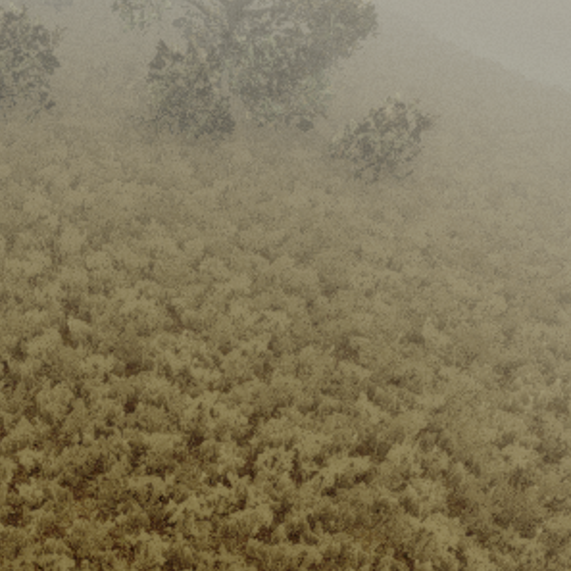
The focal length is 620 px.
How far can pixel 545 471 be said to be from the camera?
9.71 meters

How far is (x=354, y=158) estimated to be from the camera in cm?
1931

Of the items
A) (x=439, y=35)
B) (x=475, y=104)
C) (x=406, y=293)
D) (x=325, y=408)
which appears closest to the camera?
(x=325, y=408)

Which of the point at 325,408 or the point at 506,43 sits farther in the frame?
the point at 506,43

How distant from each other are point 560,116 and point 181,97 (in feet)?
67.4

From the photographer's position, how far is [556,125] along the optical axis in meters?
28.5

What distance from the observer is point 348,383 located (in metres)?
10.3

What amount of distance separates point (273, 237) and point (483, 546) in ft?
26.7

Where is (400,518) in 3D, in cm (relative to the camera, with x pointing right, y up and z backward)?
(142, -294, -775)

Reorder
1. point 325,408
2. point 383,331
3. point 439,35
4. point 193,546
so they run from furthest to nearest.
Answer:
1. point 439,35
2. point 383,331
3. point 325,408
4. point 193,546

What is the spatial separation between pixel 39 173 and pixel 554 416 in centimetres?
1216

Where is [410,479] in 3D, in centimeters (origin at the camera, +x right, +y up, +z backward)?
(172, -277, -878)

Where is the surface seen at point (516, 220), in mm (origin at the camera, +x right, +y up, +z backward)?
(6027, 1614, -18189)

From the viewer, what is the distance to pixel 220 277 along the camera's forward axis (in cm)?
1246

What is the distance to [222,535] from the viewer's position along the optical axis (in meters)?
6.75

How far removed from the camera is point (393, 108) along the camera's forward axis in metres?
18.5

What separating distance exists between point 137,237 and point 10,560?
8459mm

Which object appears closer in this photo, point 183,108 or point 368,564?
point 368,564

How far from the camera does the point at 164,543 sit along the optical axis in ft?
21.3

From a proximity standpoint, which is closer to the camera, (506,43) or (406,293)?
(406,293)

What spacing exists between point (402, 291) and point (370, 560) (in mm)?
7017

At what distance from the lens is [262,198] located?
55.1 feet
